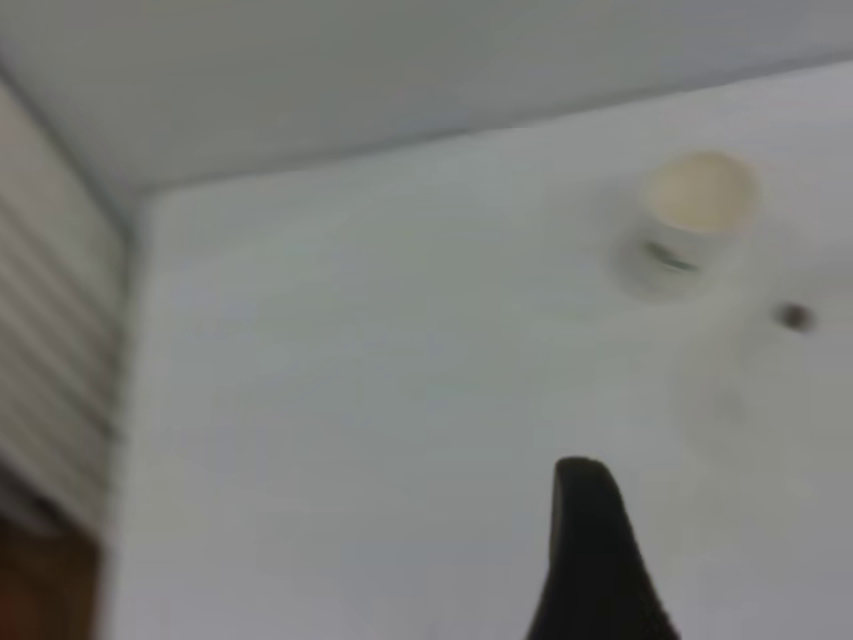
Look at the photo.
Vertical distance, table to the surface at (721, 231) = 10.8 cm
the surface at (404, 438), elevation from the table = 0.0 cm
